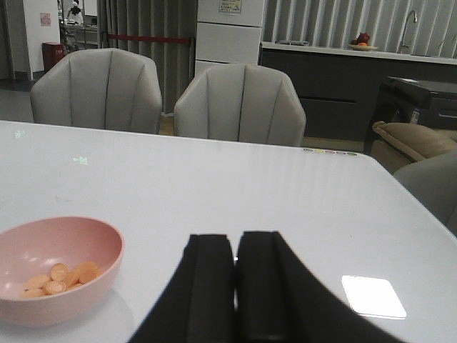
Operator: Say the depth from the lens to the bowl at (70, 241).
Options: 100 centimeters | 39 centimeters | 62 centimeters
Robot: 39 centimeters
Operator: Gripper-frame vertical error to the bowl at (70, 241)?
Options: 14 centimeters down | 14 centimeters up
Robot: 14 centimeters down
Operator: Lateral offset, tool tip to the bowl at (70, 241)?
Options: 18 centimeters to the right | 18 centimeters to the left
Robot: 18 centimeters to the left
